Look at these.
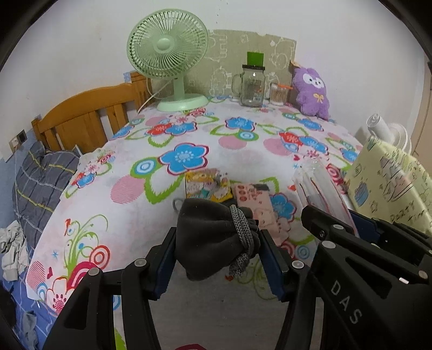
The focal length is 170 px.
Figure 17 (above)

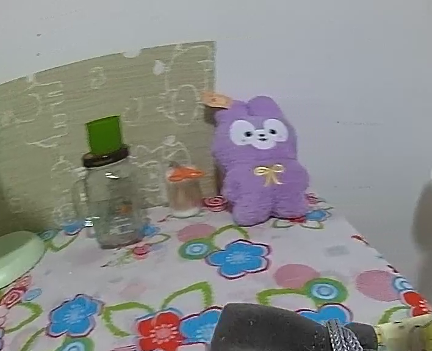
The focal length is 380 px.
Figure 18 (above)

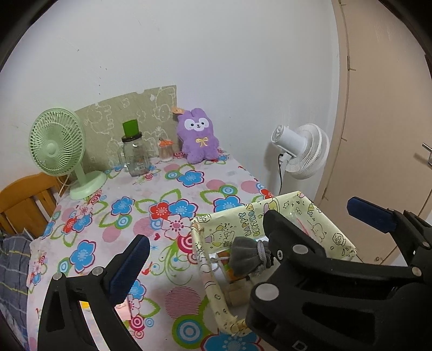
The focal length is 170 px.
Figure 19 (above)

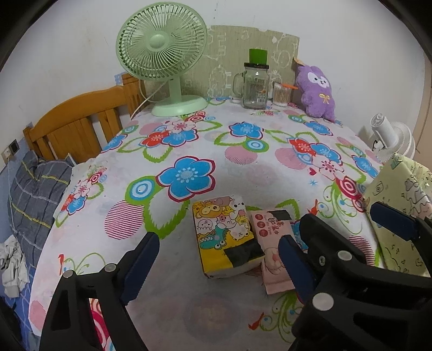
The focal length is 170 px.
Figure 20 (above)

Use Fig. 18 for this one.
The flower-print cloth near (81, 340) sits 35.5 cm from the camera.
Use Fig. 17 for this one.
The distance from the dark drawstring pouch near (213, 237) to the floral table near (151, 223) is 10.6 cm.
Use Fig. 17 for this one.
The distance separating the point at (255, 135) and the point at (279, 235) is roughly 22.8 cm.
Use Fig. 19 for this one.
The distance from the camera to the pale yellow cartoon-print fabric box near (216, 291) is 14.1 cm.
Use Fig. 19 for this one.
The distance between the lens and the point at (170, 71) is 49.5 cm.
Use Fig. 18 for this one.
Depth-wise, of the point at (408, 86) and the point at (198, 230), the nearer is the point at (198, 230).
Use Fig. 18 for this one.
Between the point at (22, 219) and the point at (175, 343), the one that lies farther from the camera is the point at (22, 219).
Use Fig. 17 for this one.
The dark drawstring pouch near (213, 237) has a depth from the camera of 9.7 cm.
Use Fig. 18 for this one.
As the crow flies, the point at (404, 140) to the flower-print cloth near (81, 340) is 69.9 cm.
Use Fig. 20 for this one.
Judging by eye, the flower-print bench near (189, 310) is 11.1 cm from the camera.
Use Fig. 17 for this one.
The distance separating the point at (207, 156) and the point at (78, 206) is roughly 22.6 cm.
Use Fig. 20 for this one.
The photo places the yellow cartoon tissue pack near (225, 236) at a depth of 13.7 cm.
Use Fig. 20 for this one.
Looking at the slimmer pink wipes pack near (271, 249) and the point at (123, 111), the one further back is the point at (123, 111).
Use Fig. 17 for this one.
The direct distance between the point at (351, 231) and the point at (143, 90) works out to 69.5 cm.
